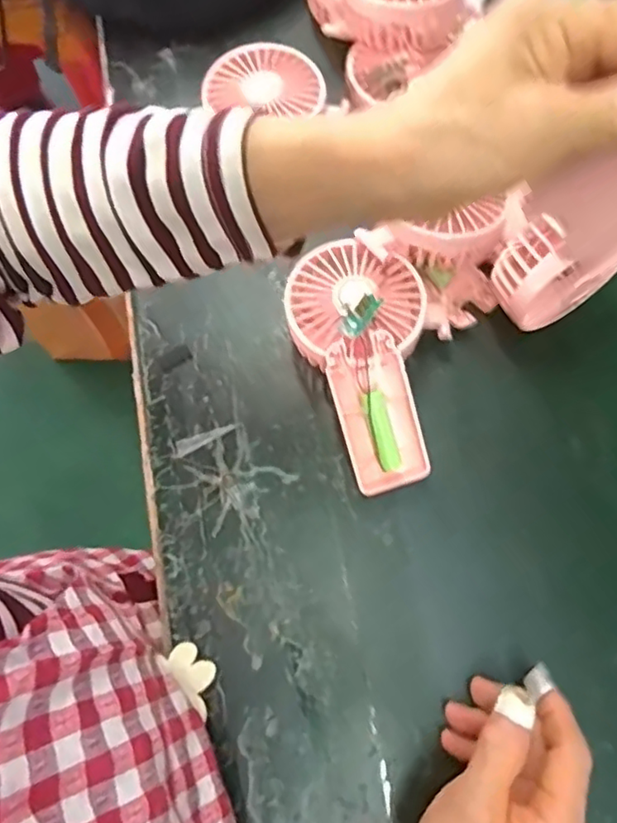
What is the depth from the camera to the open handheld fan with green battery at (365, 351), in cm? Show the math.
Edge pixels: (332, 241), (413, 484)
Real span parallel to the image plane ≈ 15.8 cm
Span in pixels = sqrt((413 - 332)^2 + (484 - 241)^2) = 256 px
Focal length ≈ 620 px
Depth = focal length * real span / span in pixels = 620 * 15.8 / 256 = 38.3 cm
